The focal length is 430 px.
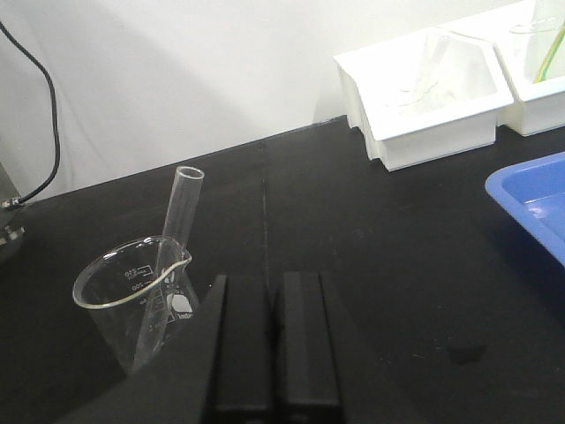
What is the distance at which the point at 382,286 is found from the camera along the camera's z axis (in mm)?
363

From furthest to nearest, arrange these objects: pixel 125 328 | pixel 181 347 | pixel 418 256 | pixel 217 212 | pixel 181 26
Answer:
pixel 181 26 → pixel 217 212 → pixel 418 256 → pixel 125 328 → pixel 181 347

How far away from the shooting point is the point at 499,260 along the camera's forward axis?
0.355 m

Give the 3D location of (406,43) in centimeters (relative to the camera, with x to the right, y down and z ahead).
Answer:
(19.5, -22.5, 66.6)

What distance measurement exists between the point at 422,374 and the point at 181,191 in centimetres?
19.7

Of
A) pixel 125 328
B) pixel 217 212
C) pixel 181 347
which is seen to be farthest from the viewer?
pixel 217 212

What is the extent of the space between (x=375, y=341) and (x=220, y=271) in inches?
7.09

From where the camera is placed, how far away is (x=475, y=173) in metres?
0.478

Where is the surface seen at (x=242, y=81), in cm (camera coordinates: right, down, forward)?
(-6.0, -19.1, 75.4)

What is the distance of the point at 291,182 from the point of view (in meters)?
0.572

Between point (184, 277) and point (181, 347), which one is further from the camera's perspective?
point (184, 277)

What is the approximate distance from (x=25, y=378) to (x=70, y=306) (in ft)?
0.298

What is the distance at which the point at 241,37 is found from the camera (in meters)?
0.724

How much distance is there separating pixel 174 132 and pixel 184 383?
2.472 feet

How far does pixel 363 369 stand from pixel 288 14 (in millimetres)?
709

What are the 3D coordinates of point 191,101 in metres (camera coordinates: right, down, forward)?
(-0.151, -0.160, 0.766)

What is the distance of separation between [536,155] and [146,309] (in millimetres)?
424

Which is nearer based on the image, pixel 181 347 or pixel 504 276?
pixel 181 347

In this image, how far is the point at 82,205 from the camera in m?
0.725

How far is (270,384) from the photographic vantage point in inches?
2.96

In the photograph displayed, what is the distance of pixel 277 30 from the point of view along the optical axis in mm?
720

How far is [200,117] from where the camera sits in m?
0.779

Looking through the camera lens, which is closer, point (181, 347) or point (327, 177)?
point (181, 347)
